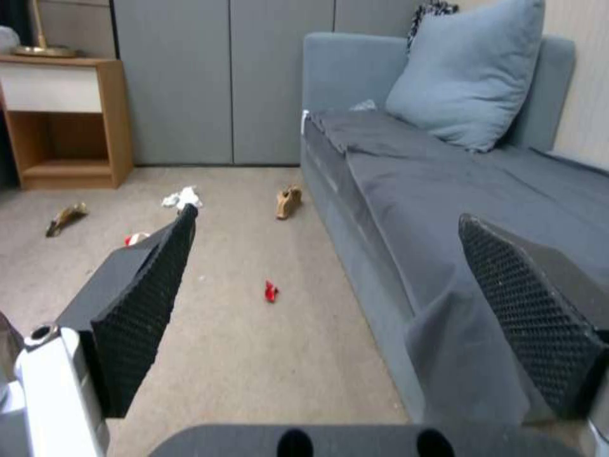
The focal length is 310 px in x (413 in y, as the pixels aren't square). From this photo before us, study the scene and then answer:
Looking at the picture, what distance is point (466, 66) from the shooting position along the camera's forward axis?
42.01 inches

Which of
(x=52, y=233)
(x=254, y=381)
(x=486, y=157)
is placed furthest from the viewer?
(x=52, y=233)

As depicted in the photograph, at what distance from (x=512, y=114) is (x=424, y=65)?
0.409m

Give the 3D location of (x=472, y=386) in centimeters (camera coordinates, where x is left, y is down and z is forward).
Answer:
(-24.2, 16.9, 44.8)

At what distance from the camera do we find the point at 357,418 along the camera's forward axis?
1.988ft

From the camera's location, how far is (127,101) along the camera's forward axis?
159.3cm

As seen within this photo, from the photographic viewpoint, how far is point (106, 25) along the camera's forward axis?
1.496m

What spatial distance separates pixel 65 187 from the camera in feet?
4.633

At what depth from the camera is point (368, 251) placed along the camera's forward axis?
75.8 cm

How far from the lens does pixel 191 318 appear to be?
794mm

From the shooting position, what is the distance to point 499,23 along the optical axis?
0.972 m

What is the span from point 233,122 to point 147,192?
549 millimetres

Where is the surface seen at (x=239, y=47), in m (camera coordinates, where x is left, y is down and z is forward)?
(0.345, -0.720, 1.629)

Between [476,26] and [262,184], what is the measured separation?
3.409 ft

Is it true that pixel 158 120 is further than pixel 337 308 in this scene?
Yes

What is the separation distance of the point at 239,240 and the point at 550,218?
89.5 cm

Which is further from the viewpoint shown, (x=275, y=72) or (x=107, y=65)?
(x=275, y=72)

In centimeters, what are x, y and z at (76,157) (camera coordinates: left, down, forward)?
(117.2, -27.9, 158.1)

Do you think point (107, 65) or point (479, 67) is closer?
point (479, 67)

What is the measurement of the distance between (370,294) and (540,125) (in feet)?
2.500

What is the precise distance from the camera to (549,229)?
539 mm

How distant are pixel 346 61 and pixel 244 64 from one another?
1.775 ft

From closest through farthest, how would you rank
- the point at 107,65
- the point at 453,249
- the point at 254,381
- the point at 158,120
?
the point at 453,249 < the point at 254,381 < the point at 107,65 < the point at 158,120
